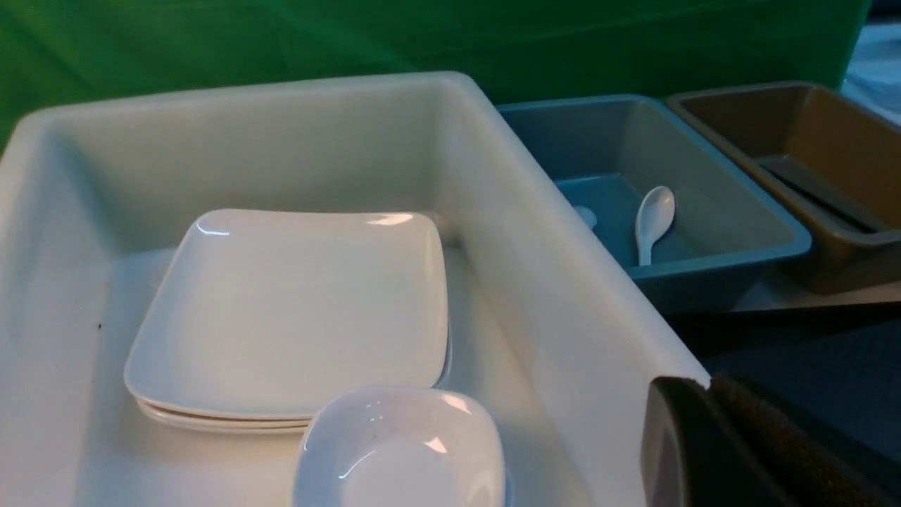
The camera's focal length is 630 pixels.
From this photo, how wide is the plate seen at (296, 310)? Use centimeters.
24.4cm.
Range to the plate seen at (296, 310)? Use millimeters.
549mm.
